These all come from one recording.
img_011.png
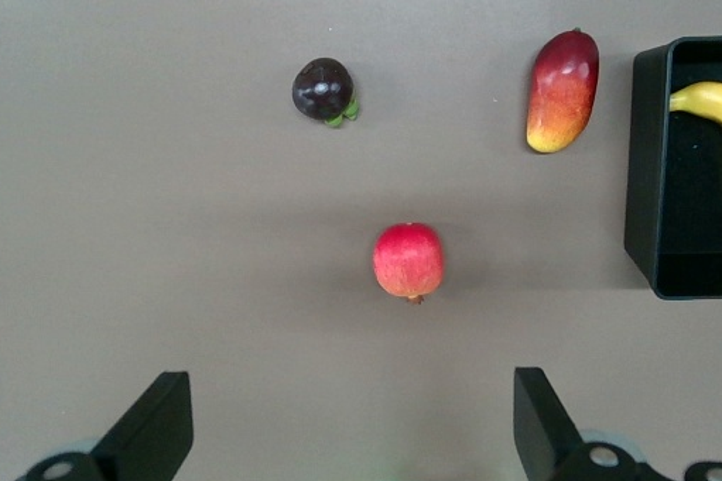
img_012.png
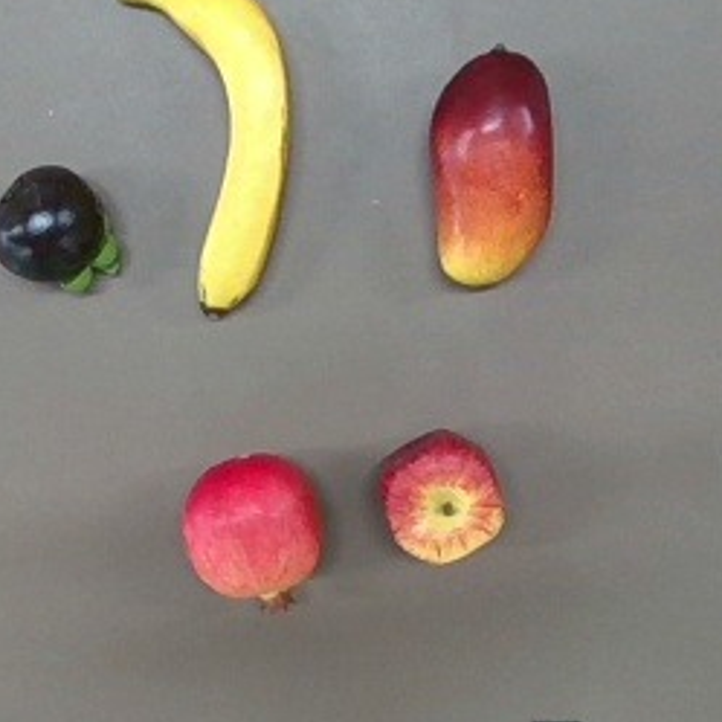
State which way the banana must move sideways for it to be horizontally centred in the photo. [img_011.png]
Left.
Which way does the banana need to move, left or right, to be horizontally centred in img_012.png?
Right.
